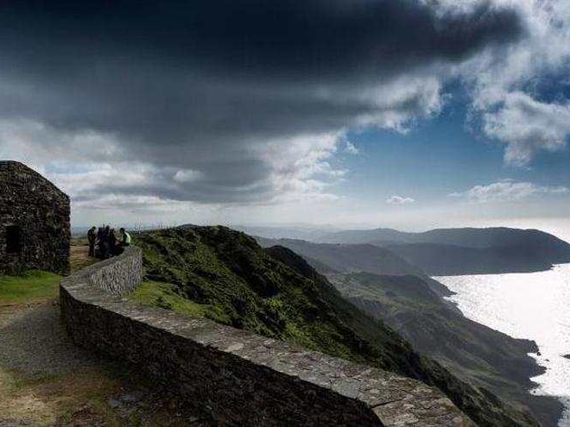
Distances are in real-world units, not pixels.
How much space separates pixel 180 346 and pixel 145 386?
1618 millimetres

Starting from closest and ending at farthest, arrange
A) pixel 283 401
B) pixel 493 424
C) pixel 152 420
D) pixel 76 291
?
pixel 283 401
pixel 152 420
pixel 76 291
pixel 493 424

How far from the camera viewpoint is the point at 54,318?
15046 mm

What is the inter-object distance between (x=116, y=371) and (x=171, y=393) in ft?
7.10

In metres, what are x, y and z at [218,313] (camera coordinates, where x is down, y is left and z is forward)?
(6.70, 4.45, 26.71)

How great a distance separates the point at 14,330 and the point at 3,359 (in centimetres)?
286

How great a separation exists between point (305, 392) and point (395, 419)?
5.16 feet

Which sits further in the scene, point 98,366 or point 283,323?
point 283,323

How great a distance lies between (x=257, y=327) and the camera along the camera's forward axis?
31.8 meters

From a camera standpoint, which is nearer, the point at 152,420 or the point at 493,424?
the point at 152,420

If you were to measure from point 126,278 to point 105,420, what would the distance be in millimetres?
15367

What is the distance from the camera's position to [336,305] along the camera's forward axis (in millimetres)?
75582

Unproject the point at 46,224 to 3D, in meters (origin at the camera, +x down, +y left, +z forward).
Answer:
(0.65, 13.64, 23.31)

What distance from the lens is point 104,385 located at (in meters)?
9.45

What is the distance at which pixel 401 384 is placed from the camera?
6.37m

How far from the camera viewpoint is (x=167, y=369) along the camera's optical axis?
29.4 feet

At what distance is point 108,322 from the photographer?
1093cm

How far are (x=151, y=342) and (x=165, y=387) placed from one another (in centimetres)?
109

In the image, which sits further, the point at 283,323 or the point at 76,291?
the point at 283,323

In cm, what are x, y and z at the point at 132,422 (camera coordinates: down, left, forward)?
(411, 299, 793)

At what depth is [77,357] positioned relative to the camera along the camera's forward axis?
11.3 metres

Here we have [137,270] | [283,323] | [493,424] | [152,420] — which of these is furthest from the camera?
[493,424]

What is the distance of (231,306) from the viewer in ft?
104
